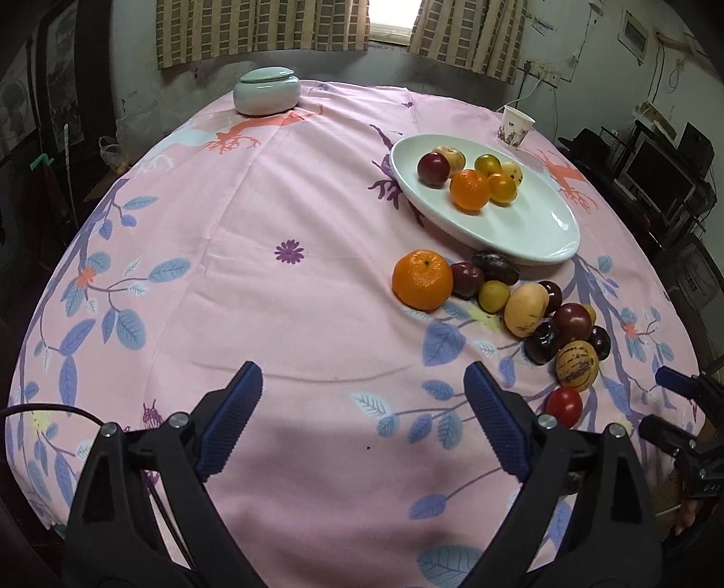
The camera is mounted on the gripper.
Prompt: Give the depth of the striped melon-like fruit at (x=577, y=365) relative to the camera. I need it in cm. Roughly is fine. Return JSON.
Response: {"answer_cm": 16}

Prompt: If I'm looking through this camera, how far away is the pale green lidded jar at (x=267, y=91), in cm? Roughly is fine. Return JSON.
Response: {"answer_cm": 40}

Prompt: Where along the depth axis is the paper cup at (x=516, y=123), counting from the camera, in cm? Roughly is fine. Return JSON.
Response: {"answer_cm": 43}

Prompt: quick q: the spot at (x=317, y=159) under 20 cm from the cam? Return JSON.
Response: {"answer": false}

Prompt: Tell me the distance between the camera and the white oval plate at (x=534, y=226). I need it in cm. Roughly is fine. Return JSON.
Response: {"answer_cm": 30}

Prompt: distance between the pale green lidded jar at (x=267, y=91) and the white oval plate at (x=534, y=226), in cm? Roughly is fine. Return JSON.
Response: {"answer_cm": 50}

